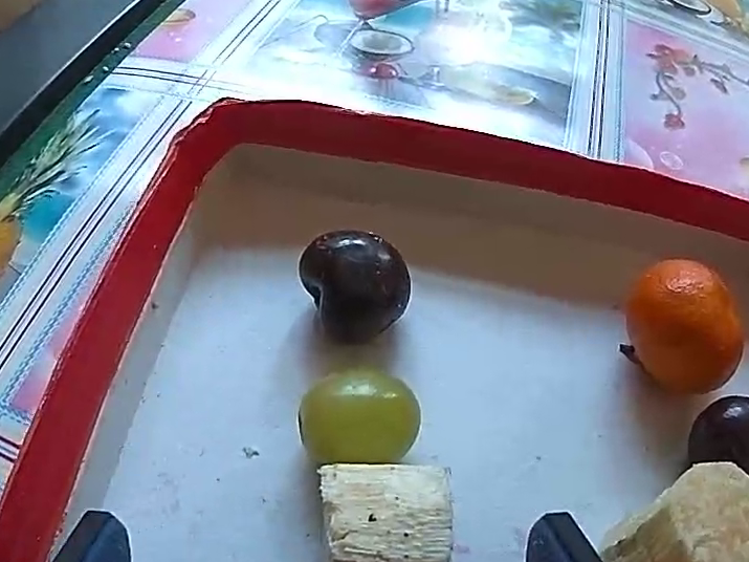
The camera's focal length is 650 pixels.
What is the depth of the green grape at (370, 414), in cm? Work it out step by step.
Physical size ≈ 2.5 cm
Endpoints: (298, 416), (421, 414)
Size in pixels = sqrt((421 - 298)^2 + (416 - 414)^2) = 123 px
Depth = focal length * physical size / size in pixels = 650 * 2.5 / 123 = 13.2 cm
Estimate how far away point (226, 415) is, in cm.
15.1
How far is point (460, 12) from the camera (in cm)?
25.0
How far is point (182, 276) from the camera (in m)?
0.17
